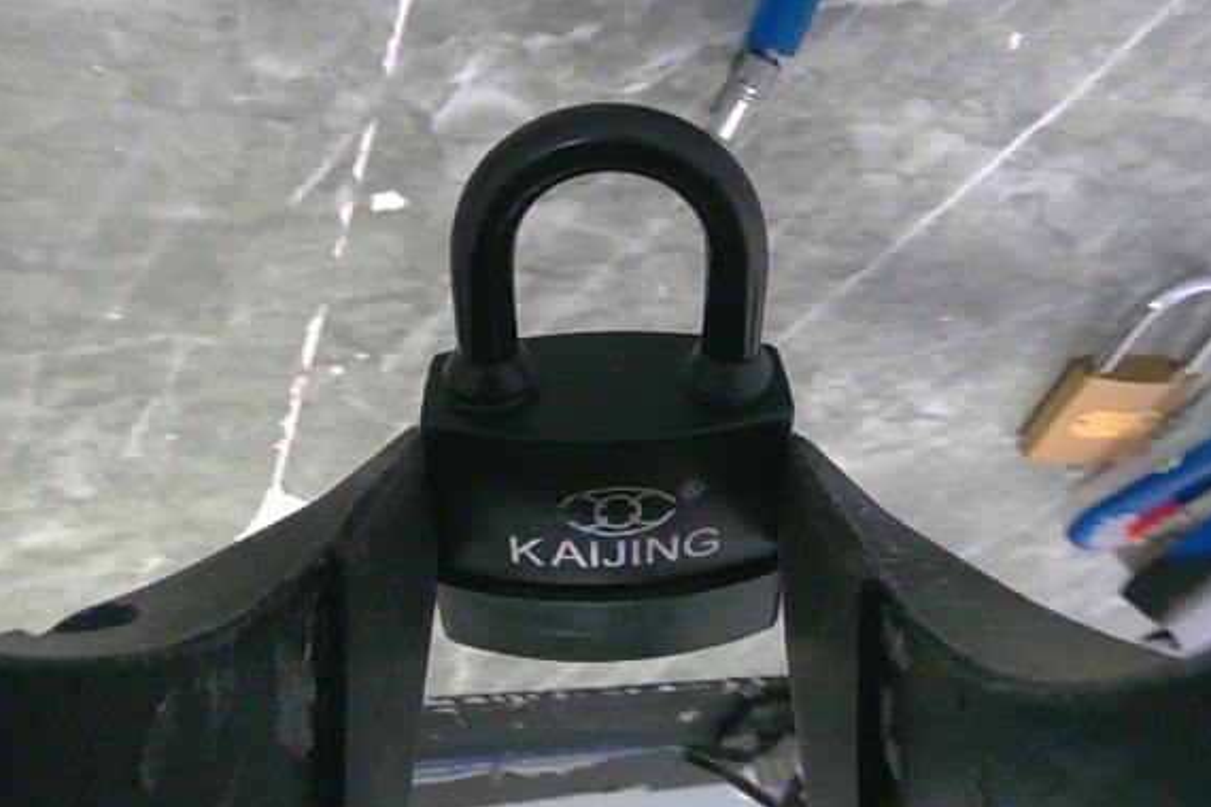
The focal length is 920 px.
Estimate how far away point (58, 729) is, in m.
0.050
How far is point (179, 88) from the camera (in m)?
0.201
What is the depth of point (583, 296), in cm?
27.7
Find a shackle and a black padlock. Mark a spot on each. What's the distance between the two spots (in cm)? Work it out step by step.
Shackle: pixel (593, 136), depth ≈ 11.4 cm
Black padlock: pixel (604, 434), depth ≈ 12.7 cm
Difference across the image ≈ 3.8 cm
Depth difference = 12.7 - 11.4 = 1.3 cm
Total distance = √(difference across the image² + depth difference²) = √(3.8² + 1.3²) = 4.0 cm
